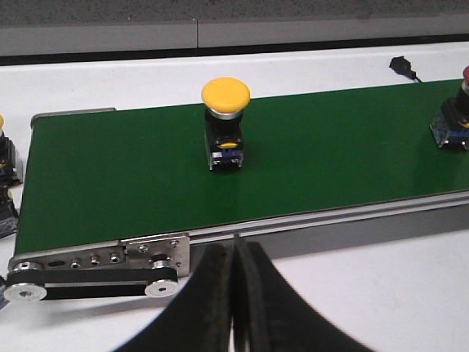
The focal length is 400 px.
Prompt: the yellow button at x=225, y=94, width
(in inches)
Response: Roughly 1.4 in.

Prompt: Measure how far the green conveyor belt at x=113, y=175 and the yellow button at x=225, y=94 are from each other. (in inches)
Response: They're about 4.8 in apart.

